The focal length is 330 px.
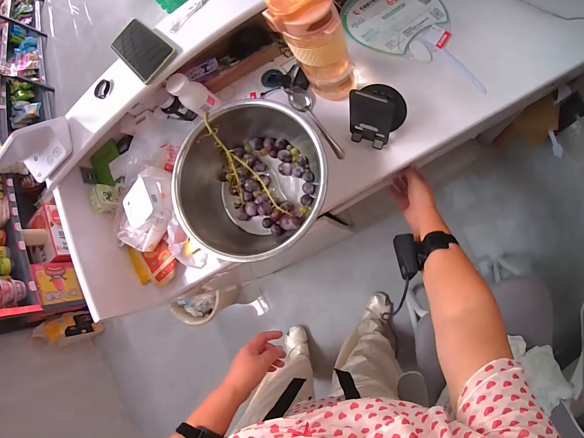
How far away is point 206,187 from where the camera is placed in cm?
57.9

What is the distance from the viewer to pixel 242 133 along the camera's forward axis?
59.0 centimetres

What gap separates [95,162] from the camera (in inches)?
25.27

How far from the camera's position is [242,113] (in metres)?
0.571

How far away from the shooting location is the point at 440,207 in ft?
3.987

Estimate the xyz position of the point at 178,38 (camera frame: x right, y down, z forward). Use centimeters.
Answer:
(-16.9, -29.6, 44.6)

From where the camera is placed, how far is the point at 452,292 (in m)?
0.392

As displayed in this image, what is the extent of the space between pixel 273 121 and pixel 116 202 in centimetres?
35.9

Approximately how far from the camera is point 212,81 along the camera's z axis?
1.827 ft

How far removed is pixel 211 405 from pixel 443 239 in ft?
1.396

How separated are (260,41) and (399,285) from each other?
982 mm

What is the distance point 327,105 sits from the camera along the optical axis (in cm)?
55.6

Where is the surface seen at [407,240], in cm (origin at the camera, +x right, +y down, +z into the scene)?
(18.2, 3.1, 49.2)

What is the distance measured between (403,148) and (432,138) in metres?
0.059

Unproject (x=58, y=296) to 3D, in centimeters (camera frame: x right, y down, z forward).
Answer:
(-114.7, 36.2, 128.9)

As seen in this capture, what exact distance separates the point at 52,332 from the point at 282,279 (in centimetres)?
115.8

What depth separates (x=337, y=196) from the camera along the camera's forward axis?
0.551 metres
